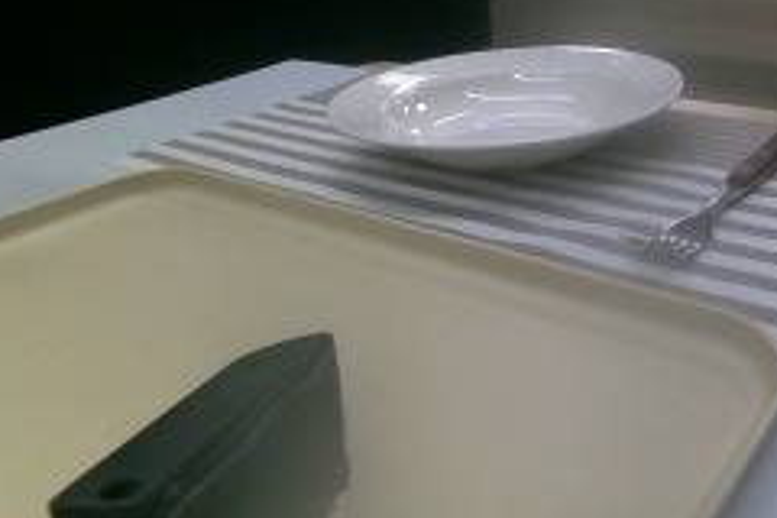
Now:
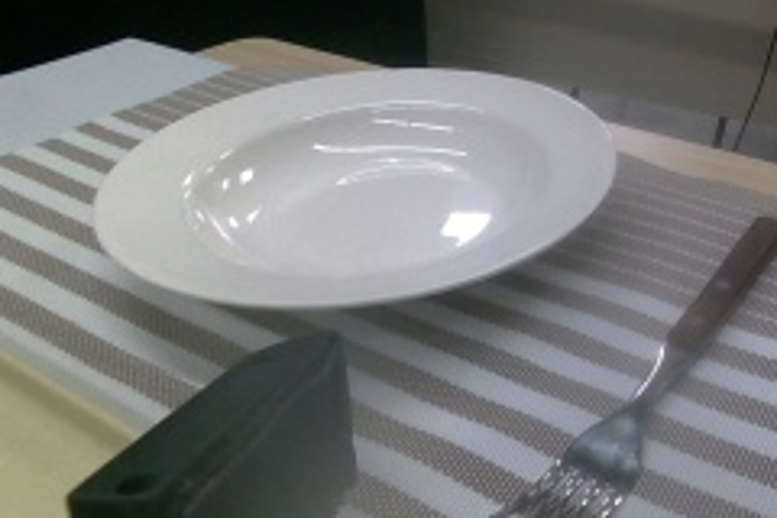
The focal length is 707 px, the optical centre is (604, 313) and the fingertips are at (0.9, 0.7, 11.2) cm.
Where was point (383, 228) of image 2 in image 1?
[517, 135]
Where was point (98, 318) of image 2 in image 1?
[325, 191]
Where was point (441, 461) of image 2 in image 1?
[573, 238]
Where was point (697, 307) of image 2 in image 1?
[747, 162]
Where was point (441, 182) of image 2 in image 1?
[558, 109]
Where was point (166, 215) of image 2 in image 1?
[374, 121]
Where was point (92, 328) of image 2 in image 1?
[323, 194]
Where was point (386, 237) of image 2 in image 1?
[521, 133]
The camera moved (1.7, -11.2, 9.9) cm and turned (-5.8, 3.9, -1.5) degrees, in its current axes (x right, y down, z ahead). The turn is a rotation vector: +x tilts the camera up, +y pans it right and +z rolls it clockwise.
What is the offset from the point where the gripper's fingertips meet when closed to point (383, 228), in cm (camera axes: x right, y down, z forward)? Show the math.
Same point in image 1: (517, 135)
Lens distortion: small
Without the rotation = (517, 135) rotated by (5.8, -3.9, 1.5) degrees = (470, 51)
Disparity in y = 51 - 228 = -177 px
Pixels from centre = 51 - 313 = -262 px
Depth = (focal length * move down - pixels from centre * move ahead) / disparity = (707 * (-11.2) - (-262) * 9.9) / (-177) = (-7918.4 - (-2593.8)) / (-177) = -5324.6 / (-177) = 30.1 cm
Right of the camera = (x - centre x) * depth / focal length = (383 - 604) * 30.1 / 707 = -9.4 cm
Down from the camera = (y - centre y) * depth / focal length = (228 - 313) * 30.1 / 707 = -3.6 cm
Offset = (right, down, depth) - fingertips = (-9.4, -3.6, 30.1) - (0.9, 0.7, 11.2) = (-10.3, -4.3, 18.9) cm
Between the fingers? no
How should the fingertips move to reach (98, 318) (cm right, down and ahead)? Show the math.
Same point in image 1: (325, 191)
Lens distortion: small
Without the rotation = (325, 191) rotated by (5.8, -3.9, 1.5) degrees = (265, 102)
Disparity in y = 102 - 318 = -216 px
Pixels from centre = 102 - 313 = -211 px
Depth = (focal length * move down - pixels from centre * move ahead) / disparity = (707 * (-11.2) - (-211) * 9.9) / (-216) = (-7918.4 - (-2088.9)) / (-216) = -5829.5 / (-216) = 27.0 cm
Right of the camera: about -19.5 cm
Down from the camera: about 0.2 cm
Offset = (right, down, depth) - fingertips = (-19.5, 0.2, 27.0) - (0.9, 0.7, 11.2) = (-20.4, -0.5, 15.8) cm
Between the fingers? no
